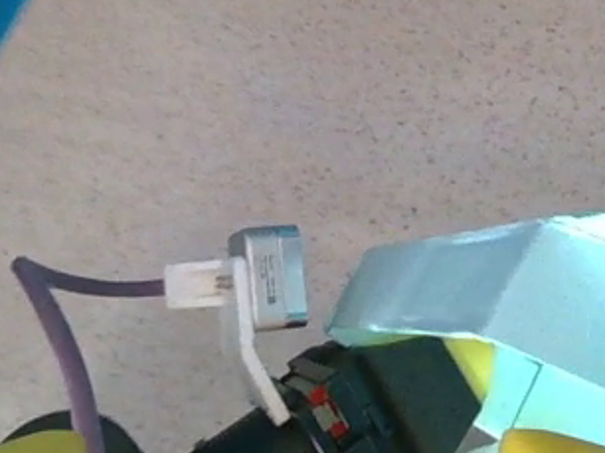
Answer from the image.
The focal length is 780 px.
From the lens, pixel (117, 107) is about 0.615 metres away.
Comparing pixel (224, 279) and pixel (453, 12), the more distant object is pixel (453, 12).
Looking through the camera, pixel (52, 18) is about 0.698 metres away.
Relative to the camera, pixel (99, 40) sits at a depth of 0.660 metres.
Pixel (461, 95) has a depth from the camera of 0.508 metres.
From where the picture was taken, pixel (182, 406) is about 0.479 metres away.
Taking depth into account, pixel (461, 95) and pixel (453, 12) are 0.072 metres apart.
